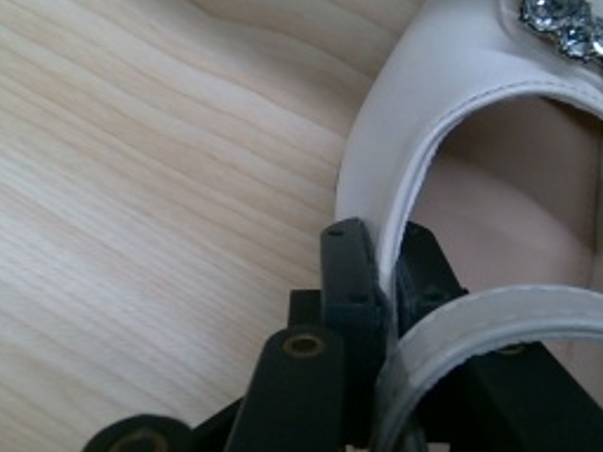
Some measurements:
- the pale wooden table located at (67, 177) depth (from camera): 14 centimetres
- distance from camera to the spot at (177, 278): 14 centimetres
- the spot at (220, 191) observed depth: 14 centimetres
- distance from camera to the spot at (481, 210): 13 centimetres
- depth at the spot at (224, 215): 14 centimetres
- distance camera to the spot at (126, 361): 14 centimetres
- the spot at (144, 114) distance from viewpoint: 14 centimetres
